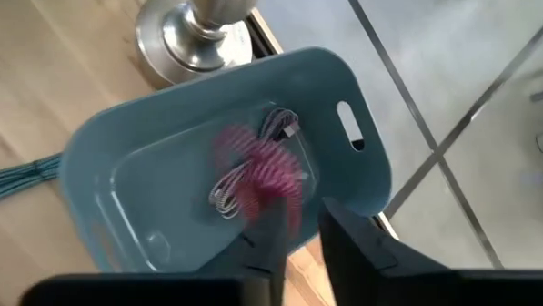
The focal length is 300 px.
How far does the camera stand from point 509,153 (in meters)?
2.292

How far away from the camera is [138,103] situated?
217mm

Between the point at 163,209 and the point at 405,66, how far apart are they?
187.9cm

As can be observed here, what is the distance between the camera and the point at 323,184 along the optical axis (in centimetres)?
40.1

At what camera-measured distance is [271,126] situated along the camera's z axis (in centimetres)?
37.6

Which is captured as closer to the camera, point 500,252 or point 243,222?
point 243,222

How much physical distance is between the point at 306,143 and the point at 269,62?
155 mm

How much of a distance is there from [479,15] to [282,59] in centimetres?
279.6

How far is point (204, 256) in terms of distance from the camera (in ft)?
1.105

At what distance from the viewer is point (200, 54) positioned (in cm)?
31.6

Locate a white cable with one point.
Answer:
(277, 129)

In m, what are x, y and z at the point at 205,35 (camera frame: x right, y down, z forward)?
(-0.067, -0.118, 0.298)

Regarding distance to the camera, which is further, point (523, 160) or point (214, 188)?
point (523, 160)

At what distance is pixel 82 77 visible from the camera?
0.305 meters

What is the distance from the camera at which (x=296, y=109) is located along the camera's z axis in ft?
1.267

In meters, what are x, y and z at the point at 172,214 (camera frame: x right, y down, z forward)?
(-0.110, 0.068, 0.328)

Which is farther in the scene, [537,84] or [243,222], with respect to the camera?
[537,84]

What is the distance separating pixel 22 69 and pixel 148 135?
0.129 m
